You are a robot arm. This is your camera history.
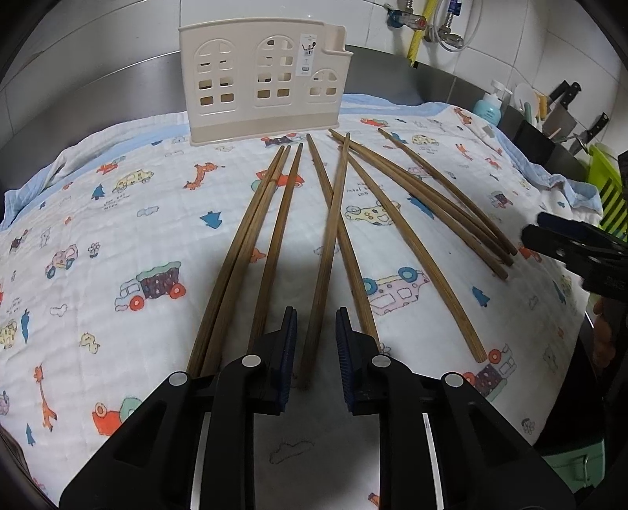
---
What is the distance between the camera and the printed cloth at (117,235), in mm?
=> 143
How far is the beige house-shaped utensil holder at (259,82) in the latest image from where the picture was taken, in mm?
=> 199
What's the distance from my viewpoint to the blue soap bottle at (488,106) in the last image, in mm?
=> 363
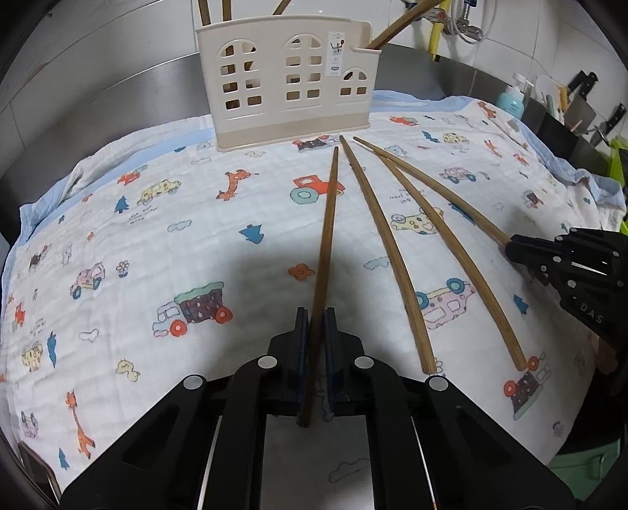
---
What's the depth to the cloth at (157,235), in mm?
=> 160
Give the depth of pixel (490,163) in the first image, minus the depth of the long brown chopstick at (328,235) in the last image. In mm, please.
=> 158
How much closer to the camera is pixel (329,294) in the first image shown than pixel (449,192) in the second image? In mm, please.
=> 55
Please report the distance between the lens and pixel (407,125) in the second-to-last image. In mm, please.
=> 343
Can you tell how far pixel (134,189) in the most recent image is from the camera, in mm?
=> 197
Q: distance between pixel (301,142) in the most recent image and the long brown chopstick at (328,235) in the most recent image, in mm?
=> 134
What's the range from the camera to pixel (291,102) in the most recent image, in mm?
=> 212
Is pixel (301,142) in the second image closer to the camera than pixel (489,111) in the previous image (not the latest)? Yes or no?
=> yes
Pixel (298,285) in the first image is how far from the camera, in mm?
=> 141
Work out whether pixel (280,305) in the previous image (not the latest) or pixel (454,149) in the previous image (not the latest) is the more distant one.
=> pixel (454,149) in the previous image (not the latest)
